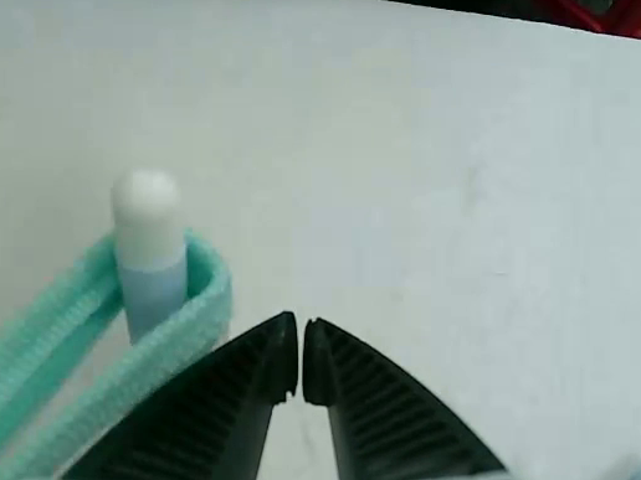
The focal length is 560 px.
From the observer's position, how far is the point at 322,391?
4.78 inches

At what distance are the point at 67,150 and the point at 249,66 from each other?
0.12m

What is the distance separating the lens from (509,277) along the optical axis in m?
0.30

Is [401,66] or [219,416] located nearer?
[219,416]

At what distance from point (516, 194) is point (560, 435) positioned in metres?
0.13

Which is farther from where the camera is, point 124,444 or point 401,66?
point 401,66

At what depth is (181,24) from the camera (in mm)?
351

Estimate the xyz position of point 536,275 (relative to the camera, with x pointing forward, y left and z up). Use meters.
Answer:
(0.303, -0.117, -0.020)

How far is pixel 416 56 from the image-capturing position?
34.8cm

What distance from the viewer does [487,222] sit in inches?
12.32

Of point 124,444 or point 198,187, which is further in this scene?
point 198,187

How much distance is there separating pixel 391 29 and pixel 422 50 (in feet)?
0.08

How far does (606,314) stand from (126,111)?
11.47 inches

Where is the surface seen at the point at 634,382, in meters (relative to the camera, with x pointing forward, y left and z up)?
(0.286, -0.161, -0.073)

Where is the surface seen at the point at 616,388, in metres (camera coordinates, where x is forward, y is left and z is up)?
(0.285, -0.151, -0.076)

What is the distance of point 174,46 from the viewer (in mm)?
346

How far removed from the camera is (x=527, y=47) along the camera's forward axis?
35.2 cm

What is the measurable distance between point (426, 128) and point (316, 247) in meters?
0.10

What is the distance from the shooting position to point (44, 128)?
12.75 inches

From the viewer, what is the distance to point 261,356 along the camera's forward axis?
0.12m

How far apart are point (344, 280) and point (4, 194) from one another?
19.2 cm
